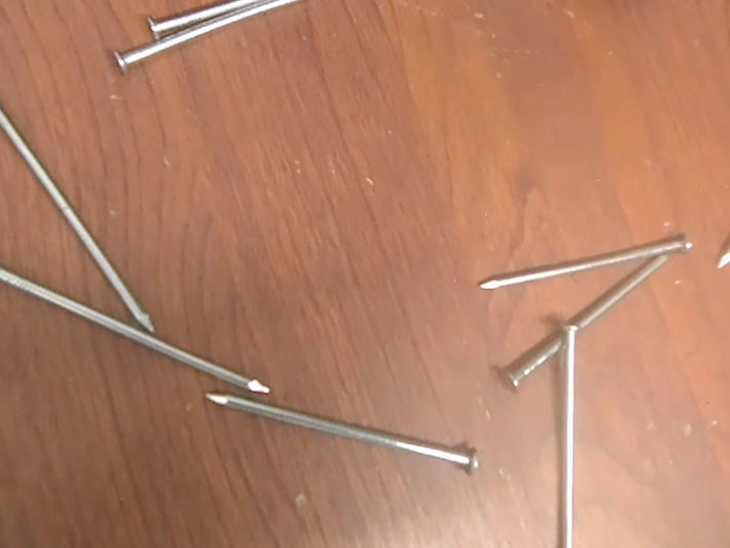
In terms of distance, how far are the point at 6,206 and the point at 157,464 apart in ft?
0.234

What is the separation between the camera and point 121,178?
191 millimetres

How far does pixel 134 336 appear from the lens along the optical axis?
0.611 feet

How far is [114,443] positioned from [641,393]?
0.502 ft

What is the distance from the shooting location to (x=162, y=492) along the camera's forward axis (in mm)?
185

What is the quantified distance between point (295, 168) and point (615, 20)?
0.127 m

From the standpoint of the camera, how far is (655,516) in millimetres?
215

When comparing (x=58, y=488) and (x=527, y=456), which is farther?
(x=527, y=456)

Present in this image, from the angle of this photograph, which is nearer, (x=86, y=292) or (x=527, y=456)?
(x=86, y=292)

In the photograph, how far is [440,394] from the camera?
0.205m

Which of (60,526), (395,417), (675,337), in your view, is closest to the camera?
(60,526)

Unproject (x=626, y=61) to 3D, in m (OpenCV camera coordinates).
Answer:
(0.093, -0.071, 0.233)

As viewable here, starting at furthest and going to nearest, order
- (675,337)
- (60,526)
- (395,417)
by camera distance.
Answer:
1. (675,337)
2. (395,417)
3. (60,526)

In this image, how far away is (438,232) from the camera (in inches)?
8.26

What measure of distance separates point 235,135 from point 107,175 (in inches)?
1.37

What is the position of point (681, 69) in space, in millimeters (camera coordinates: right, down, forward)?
(116, -70, 237)

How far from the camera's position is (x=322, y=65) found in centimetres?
20.7

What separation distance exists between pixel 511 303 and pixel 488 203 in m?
0.030

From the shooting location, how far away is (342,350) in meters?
0.200

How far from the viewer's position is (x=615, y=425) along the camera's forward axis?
0.216 meters

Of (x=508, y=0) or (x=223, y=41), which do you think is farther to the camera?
(x=508, y=0)

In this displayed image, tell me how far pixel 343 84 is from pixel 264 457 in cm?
10.1

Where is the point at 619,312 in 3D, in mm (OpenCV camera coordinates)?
(83, 11, 221)
